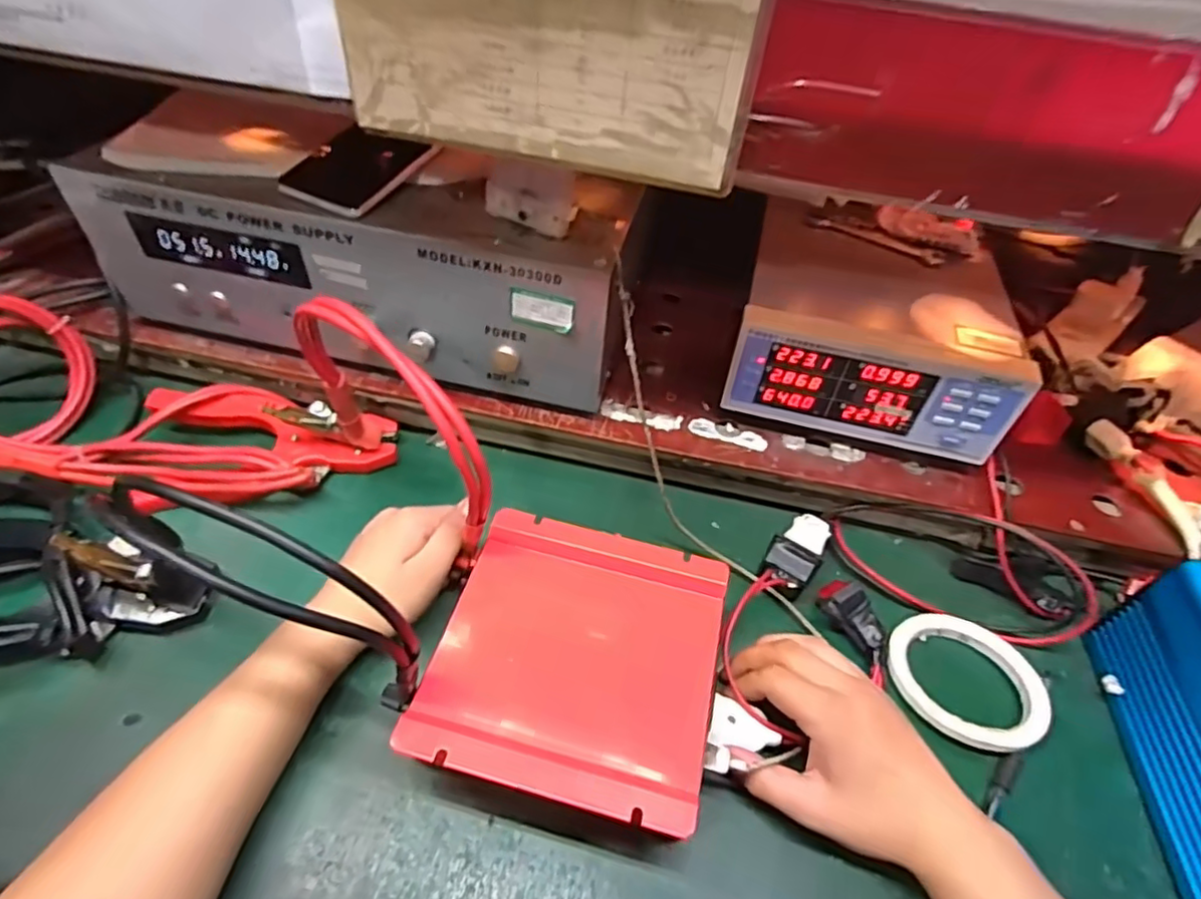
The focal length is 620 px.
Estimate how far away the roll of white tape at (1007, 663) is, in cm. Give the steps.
Opposite edges: (893, 629), (1043, 738)
True span ≈ 13.1 cm
Apparent span = √((1043 − 893)² + (738 − 629)²) = 185 px
Depth = focal length × true span ÷ apparent span = 620 × 13.1 ÷ 185 = 43.9 cm
